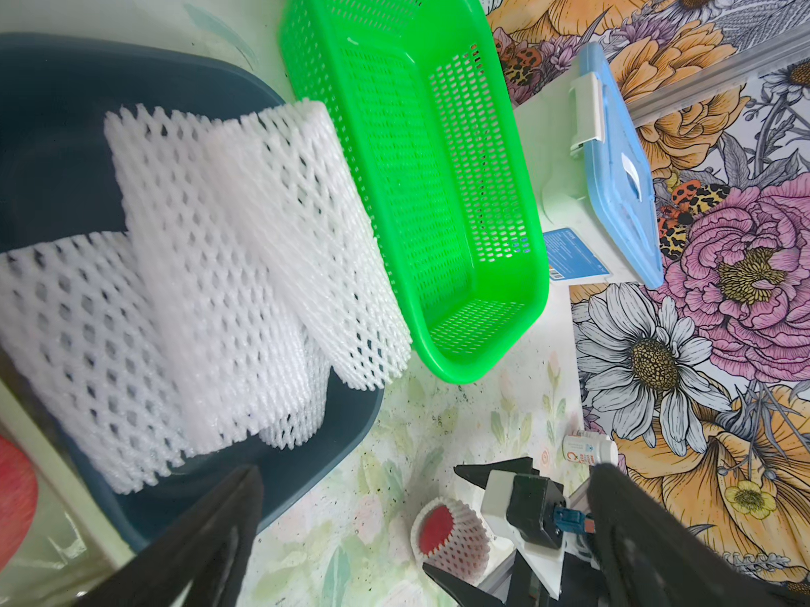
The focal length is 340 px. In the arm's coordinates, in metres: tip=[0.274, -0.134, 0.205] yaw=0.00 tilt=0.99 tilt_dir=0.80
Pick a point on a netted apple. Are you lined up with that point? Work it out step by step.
Netted apple: pixel (451, 531)
Where the gripper would land if it went straight down: (212, 412)
Gap right in the image ~ 0.189 m
Gap up in the image ~ -0.114 m
Image right, in the arm's axes = (cos(yaw), sin(yaw)) = (cos(0.00), sin(0.00)) = (1.000, 0.000)
Image up, in the arm's axes = (-sin(yaw), cos(yaw)) = (0.000, 1.000)
Move = gap right * image right + gap up * image up = 0.189 * (1.000, 0.000) + (-0.114) * (0.000, 1.000) = (0.189, -0.114) m
New position = tip + move = (0.274, -0.134) + (0.189, -0.114) = (0.463, -0.248) m
Length of the move = sqrt(0.189**2 + (-0.114)**2) = 0.221 m
Lined up (within 0.02 m)? 0.221 >= 0.02, so no
